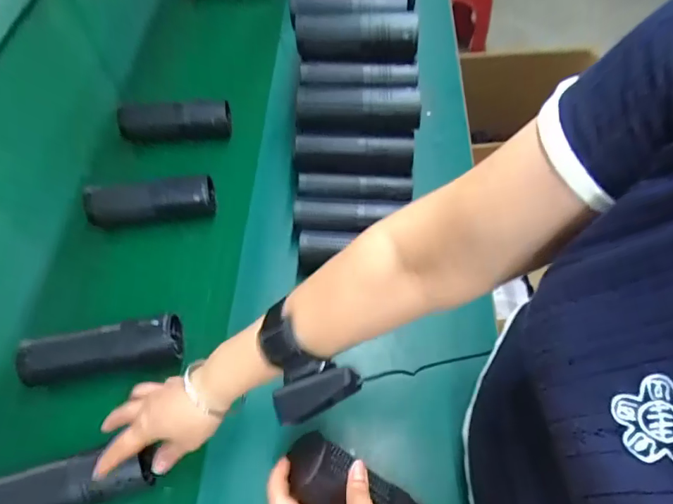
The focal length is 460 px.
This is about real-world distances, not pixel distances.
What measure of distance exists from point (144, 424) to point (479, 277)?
1.071 ft

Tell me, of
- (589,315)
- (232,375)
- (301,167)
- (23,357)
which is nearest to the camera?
(589,315)

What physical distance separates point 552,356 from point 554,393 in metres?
0.018

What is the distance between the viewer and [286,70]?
0.738 m

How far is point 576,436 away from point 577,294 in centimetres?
6.7

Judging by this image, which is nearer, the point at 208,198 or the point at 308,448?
the point at 308,448

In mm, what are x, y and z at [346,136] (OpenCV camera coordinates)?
(15, -157, 619)

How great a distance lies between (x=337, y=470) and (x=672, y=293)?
303 mm

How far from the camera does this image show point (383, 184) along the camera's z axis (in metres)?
0.657

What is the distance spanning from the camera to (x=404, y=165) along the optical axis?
643mm

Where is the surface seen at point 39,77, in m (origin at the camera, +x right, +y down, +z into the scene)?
(-0.808, -0.481, 1.327)

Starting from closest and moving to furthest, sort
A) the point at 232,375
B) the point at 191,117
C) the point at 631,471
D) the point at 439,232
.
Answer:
the point at 631,471 < the point at 439,232 < the point at 232,375 < the point at 191,117

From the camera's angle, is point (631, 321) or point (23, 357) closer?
point (631, 321)

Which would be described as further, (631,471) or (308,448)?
(308,448)

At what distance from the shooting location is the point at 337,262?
368 mm

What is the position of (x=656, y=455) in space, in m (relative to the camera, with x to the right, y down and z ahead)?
(0.131, 0.083, 0.177)

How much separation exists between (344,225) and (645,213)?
1.536ft

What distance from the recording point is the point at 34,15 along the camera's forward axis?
1.184 metres

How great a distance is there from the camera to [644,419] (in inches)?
7.21

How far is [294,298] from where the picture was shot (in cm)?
37.6

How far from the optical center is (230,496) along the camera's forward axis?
1.974 ft

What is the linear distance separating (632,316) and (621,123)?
9.2 cm

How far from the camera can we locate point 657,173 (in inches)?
7.66
